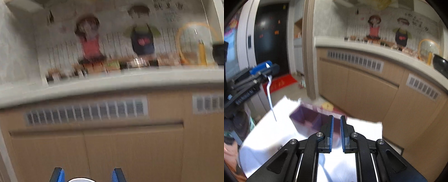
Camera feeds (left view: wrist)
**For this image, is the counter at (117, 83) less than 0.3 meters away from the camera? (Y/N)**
N

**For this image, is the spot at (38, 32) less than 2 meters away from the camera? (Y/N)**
Y

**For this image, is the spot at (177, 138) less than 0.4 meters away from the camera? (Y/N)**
N

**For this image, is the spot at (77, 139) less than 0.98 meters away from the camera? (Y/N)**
Y

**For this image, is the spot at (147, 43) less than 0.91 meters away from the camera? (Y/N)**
N

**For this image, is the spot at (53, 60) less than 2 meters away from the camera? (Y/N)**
Y

